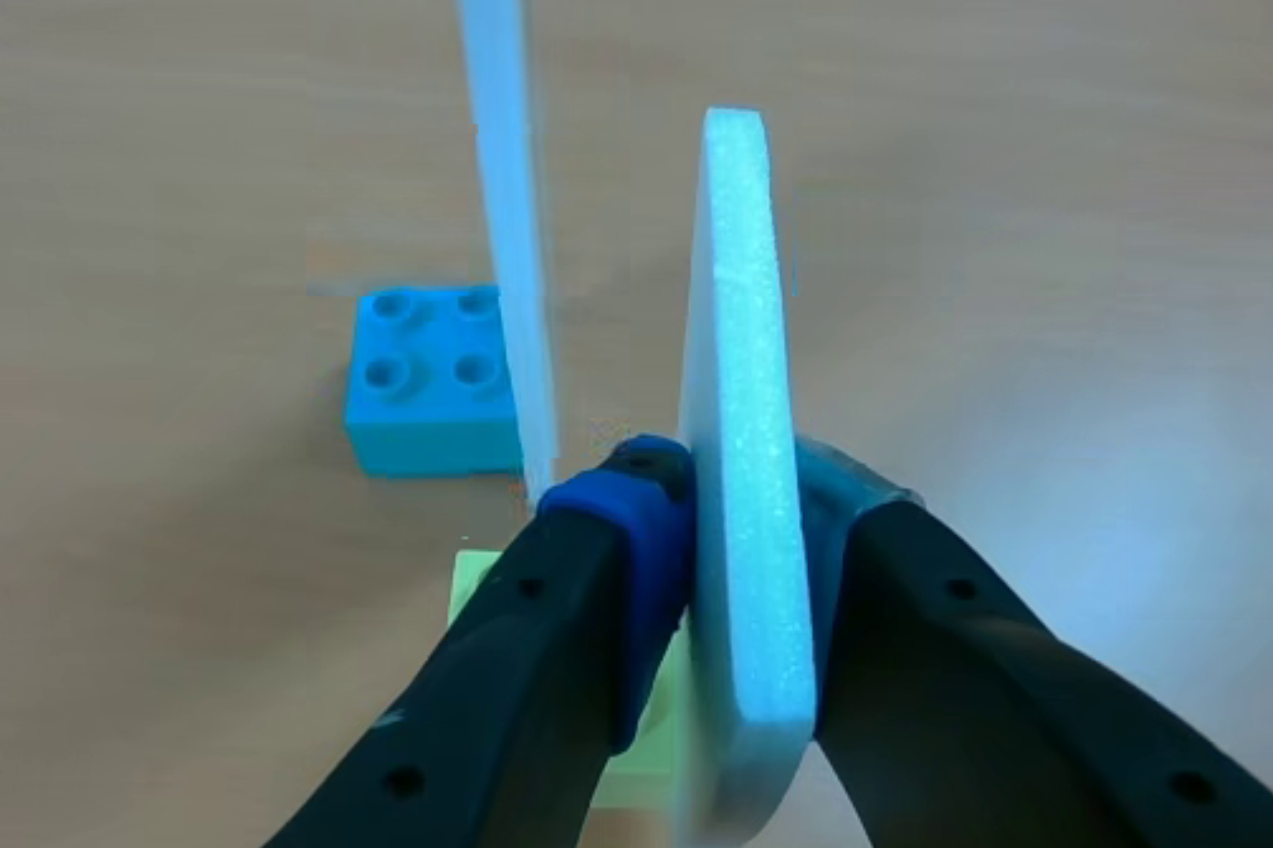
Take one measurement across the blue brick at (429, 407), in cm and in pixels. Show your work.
Actual size ≈ 3.5 cm
Edge pixels: (426, 286), (432, 476)
Apparent size = √((432 − 426)² + (476 − 286)²) = 190 px
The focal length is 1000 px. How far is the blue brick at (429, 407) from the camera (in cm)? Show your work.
Distance = focal length × actual size / apparent size = 1000 × 3.5 / 190 = 18.4 cm
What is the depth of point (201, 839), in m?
0.158
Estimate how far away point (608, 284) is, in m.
0.218
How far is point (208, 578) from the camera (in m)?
0.181
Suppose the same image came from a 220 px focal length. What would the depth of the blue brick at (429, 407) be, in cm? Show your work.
Distance = focal length × actual size / apparent size = 220 × 3.5 / 190 = 4.1 cm
